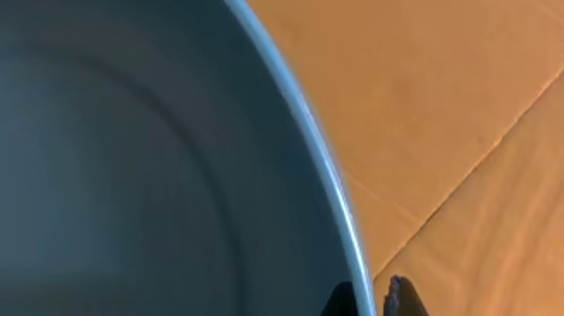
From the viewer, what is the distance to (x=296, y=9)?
437 mm

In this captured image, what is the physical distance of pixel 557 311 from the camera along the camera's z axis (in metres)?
0.44

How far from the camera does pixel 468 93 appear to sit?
403 millimetres

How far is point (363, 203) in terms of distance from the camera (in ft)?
1.56

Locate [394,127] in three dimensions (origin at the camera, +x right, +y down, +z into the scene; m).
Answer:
(0.091, -0.024, 0.439)

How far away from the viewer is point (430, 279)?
475 mm

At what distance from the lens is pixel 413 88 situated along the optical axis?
0.42 meters

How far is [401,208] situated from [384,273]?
67 mm

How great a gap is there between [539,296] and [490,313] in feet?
0.15

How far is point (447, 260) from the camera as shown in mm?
462

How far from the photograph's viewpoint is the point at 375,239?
48.3cm

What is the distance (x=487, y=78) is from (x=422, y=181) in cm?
10.1

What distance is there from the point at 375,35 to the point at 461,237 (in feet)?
0.59

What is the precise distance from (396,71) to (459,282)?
0.620 ft

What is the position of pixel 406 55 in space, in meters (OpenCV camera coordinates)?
(0.095, -0.078, 0.413)

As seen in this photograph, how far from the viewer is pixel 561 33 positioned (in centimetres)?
36.0

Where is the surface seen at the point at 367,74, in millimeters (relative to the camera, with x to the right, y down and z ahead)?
(68, -66, 432)

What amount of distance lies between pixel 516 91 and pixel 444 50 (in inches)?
2.40
